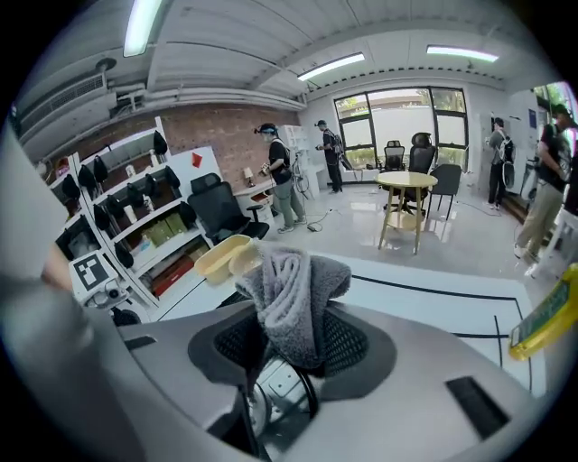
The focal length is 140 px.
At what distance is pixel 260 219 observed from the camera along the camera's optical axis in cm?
244.8

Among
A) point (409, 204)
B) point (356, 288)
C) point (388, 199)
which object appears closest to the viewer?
point (356, 288)

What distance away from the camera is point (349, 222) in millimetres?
2054

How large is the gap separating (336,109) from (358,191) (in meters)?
2.621

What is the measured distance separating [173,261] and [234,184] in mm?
1743

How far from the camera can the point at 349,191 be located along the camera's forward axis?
10.935ft

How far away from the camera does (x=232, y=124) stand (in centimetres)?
221.2

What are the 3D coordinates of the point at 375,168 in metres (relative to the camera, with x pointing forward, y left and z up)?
(3.454, -2.466, 1.911)

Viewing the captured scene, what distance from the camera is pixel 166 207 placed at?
1.188m

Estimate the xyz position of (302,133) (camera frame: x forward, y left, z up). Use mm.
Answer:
(3476, -326, 2893)

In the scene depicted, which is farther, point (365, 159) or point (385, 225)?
point (365, 159)

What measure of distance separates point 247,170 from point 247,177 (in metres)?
0.151

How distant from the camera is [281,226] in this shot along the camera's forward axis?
98.58 inches

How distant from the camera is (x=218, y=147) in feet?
6.889

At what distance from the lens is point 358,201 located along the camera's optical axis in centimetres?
267.3

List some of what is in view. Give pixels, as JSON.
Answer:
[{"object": "cloth", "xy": [293, 289]}]

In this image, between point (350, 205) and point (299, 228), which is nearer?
point (299, 228)

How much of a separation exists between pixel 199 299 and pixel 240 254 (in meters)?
0.165
